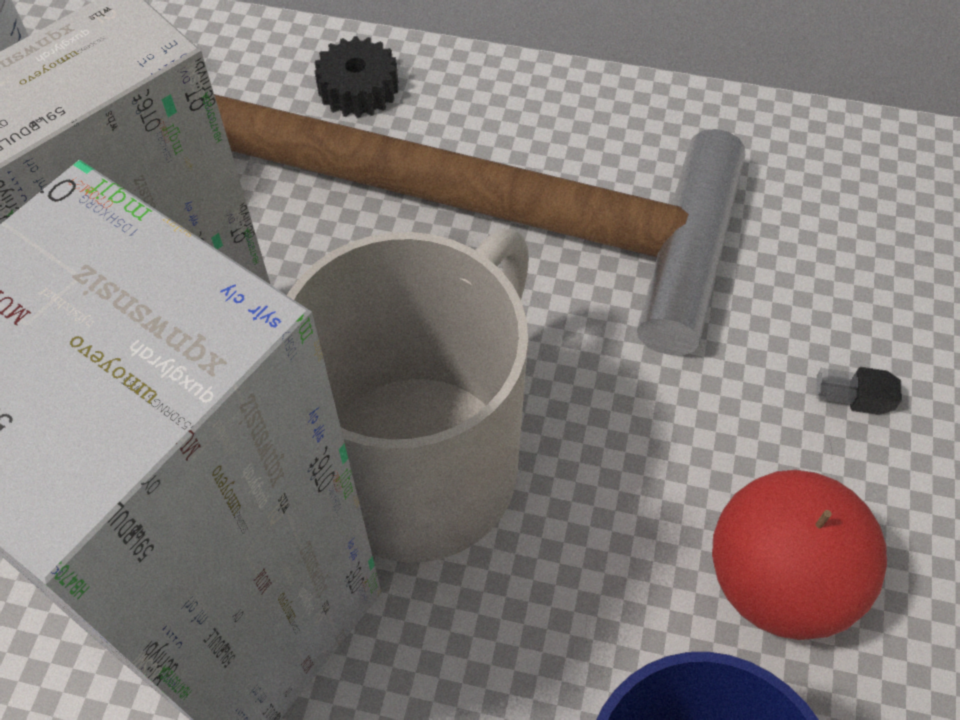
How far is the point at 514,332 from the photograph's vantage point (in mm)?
355

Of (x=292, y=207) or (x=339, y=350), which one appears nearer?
(x=339, y=350)

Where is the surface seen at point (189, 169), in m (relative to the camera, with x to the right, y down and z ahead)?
(-0.093, -0.061, 0.335)

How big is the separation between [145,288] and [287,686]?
183 millimetres

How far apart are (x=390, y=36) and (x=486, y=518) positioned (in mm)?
284

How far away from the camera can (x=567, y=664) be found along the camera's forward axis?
38.8 cm

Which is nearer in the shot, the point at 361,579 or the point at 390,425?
the point at 361,579

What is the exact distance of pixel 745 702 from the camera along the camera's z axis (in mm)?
320

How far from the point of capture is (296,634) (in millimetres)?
341

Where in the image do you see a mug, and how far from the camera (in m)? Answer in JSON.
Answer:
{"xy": [425, 375], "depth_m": 0.442}

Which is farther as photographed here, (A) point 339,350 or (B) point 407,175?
(B) point 407,175

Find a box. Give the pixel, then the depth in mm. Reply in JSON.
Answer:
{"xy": [173, 454], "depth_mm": 214}

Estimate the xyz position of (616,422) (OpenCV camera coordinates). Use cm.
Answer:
(5.7, 2.6, 43.9)

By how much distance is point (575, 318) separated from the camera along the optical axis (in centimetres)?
46.5

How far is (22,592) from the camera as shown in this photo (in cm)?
40.1

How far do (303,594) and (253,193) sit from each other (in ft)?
0.780

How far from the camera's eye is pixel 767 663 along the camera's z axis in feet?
1.273

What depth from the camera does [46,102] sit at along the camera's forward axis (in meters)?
0.294

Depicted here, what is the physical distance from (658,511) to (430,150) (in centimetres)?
19.3
